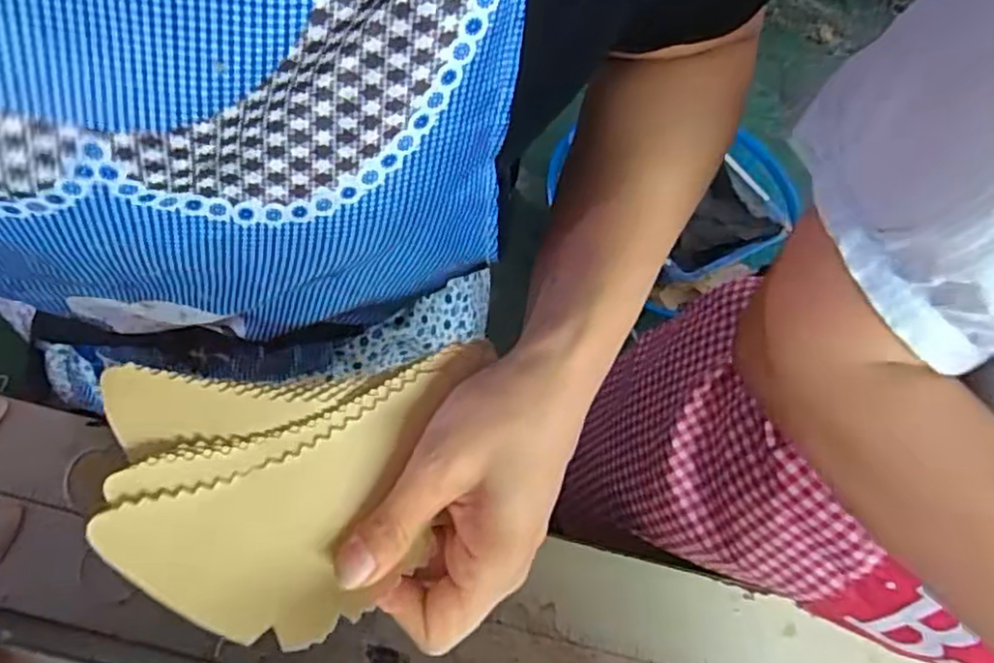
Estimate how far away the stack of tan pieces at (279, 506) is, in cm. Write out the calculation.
Opposite edges: (109, 368), (485, 366)
Actual span: about 15.4 cm
Apparent span = sqrt((485 - 109)^2 + (368 - 366)^2) = 376 px
Focal length: about 680 px
Depth = focal length * actual span / apparent span = 680 * 15.4 / 376 = 27.9 cm
